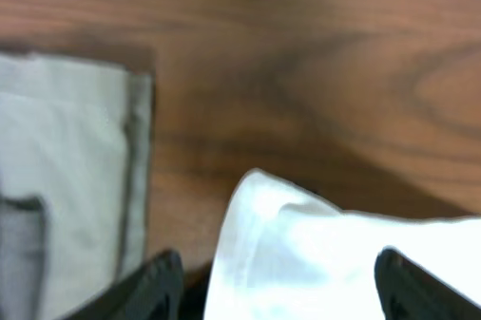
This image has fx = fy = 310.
**Question:** Fingertips: closer than 200 mm to the white cloth near [52, 108]? True or false?
**Answer:** True

